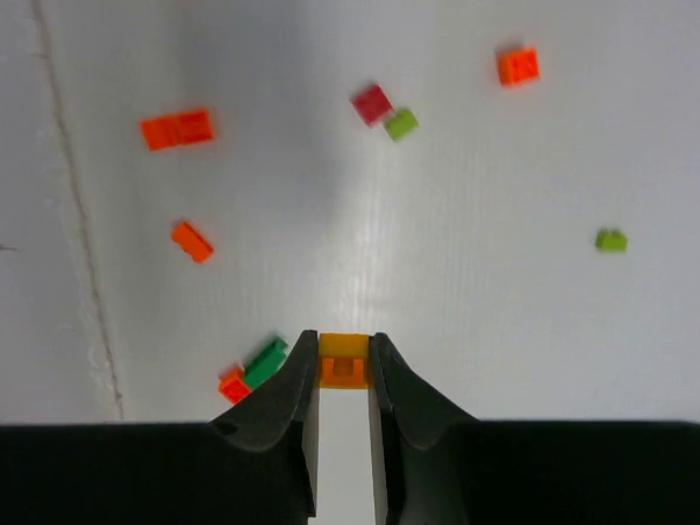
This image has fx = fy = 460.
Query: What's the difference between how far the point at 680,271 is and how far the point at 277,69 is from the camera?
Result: about 5.9cm
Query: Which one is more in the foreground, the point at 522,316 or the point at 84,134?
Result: the point at 84,134
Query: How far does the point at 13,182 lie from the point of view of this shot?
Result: about 23.9cm
